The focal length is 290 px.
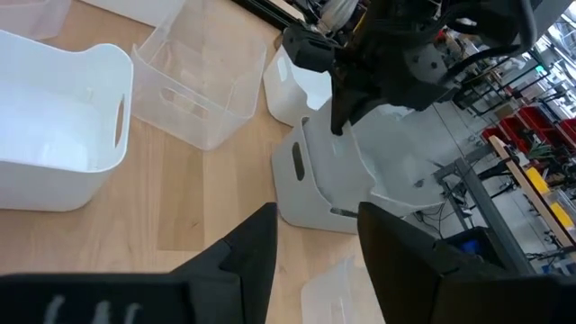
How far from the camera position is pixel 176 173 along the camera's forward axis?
0.324 metres

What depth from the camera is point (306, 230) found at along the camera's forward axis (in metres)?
0.404

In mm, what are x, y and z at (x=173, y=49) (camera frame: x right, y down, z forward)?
(-168, -170, 428)

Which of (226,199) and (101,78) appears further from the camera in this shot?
(226,199)

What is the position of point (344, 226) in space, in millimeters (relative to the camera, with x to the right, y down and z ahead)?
(77, 83, 393)

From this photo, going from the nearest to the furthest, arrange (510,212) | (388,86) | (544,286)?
(544,286) → (388,86) → (510,212)

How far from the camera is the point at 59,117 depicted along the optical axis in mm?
274

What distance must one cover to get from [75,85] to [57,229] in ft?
0.453

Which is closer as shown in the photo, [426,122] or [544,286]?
[544,286]

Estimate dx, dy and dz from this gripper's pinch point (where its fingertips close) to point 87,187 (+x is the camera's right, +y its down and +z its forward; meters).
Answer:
(-0.155, -0.002, 0.101)

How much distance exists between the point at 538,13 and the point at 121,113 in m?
0.347

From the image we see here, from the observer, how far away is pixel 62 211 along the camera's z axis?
9.35 inches

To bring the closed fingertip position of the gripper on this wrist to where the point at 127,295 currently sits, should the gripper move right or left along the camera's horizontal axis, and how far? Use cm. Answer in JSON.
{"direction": "left", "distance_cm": 3.0}

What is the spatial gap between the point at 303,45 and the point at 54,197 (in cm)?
22.3

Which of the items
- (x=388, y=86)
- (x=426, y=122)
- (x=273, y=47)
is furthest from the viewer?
(x=426, y=122)

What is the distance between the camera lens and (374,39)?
0.844 ft

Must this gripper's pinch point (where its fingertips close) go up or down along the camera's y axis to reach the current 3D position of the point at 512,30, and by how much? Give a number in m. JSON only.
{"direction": "up", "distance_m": 0.109}

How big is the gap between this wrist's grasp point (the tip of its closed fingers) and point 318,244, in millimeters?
311

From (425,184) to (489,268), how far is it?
1.431ft

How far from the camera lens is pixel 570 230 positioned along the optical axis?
6.936 ft

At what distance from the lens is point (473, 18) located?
0.208m

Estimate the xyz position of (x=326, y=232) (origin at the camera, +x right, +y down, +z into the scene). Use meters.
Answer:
(0.057, 0.100, 0.427)

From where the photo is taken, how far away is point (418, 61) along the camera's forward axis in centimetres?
23.7

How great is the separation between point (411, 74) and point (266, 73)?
1.100ft

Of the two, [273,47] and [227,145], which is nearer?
[227,145]

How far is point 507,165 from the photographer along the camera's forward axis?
2.620 metres

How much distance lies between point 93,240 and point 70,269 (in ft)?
0.085
